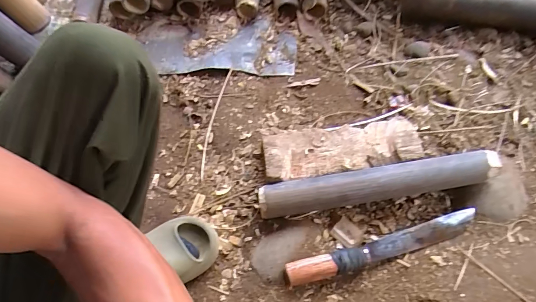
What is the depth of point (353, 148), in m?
0.638
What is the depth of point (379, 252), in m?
0.579
